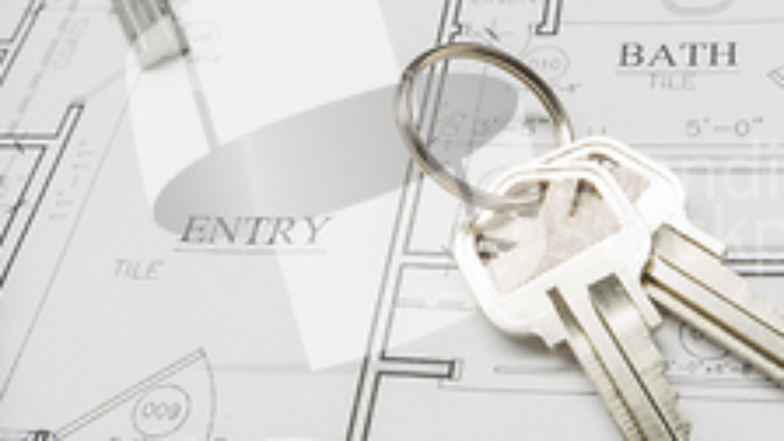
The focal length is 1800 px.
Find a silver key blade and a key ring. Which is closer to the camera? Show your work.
Silver key blade: pixel (656, 428), depth ≈ 19.2 cm
Key ring: pixel (421, 145), depth ≈ 21.3 cm
Compare the depths: 19.2 < 21.3
Closer to the camera: silver key blade
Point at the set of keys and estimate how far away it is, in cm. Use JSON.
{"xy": [621, 288], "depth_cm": 20.4}
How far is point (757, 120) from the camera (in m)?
0.22
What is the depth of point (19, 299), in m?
0.22
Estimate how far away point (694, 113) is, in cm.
22.4
